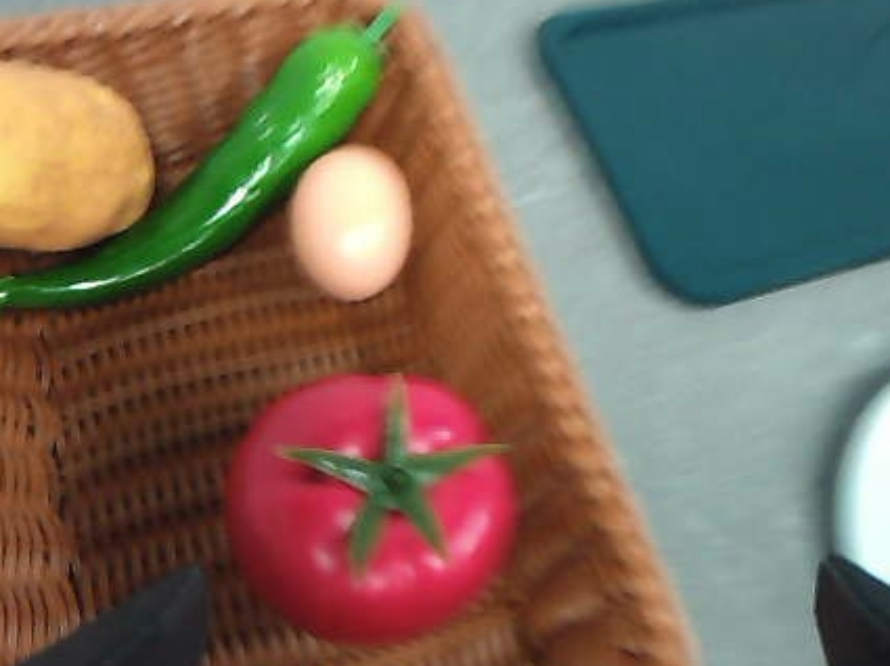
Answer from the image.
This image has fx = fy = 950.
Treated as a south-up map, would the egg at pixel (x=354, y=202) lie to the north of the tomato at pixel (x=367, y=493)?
No

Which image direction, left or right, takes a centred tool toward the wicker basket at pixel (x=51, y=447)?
Left

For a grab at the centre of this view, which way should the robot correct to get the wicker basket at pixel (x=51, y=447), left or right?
Left

